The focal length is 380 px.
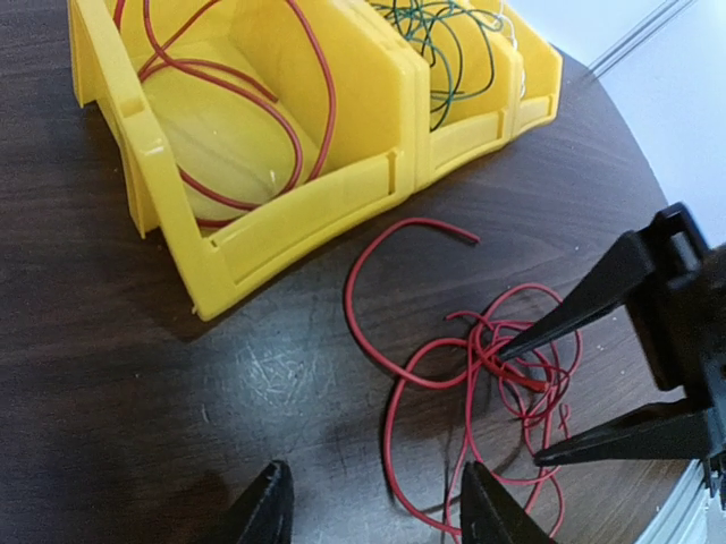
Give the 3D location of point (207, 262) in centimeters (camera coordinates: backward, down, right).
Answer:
(-11.7, -0.7, -5.4)

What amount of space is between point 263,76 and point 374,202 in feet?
0.394

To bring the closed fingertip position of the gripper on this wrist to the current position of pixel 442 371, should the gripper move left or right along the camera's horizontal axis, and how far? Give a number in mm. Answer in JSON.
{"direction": "right", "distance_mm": 36}

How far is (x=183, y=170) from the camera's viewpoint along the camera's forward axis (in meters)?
0.164

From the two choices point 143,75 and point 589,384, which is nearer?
point 143,75

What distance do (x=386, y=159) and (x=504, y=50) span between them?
0.456ft

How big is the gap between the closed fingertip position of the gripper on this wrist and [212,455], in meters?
0.077

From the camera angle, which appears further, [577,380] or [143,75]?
[577,380]

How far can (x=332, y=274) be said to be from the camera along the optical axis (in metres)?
0.187

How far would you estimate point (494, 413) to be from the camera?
0.201 m

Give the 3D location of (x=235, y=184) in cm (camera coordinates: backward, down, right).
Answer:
(-17.7, -4.9, -6.8)

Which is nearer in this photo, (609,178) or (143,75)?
(143,75)

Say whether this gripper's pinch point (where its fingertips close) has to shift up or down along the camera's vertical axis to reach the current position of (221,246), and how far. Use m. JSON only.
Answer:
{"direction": "up", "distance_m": 0.065}

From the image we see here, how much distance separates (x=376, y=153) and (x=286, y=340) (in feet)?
0.321

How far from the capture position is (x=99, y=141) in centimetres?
15.1

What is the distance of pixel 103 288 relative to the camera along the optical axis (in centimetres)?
13.4

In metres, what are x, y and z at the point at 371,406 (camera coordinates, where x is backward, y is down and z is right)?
(-0.171, 0.057, 0.000)

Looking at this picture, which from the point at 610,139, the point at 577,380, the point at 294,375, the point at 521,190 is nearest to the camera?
the point at 294,375

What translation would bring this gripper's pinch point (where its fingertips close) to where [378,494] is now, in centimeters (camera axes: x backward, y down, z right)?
(-6.3, 4.4, 0.2)

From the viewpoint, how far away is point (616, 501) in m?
0.225

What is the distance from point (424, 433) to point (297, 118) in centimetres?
18.6

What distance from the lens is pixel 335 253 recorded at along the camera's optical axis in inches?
7.56

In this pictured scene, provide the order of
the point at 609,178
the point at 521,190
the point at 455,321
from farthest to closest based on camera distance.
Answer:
the point at 609,178 > the point at 521,190 > the point at 455,321

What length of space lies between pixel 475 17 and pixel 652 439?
26.7 cm

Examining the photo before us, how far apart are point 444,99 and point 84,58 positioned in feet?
0.738

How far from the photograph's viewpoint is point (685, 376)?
0.392 feet

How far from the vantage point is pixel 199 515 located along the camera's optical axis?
0.395 ft
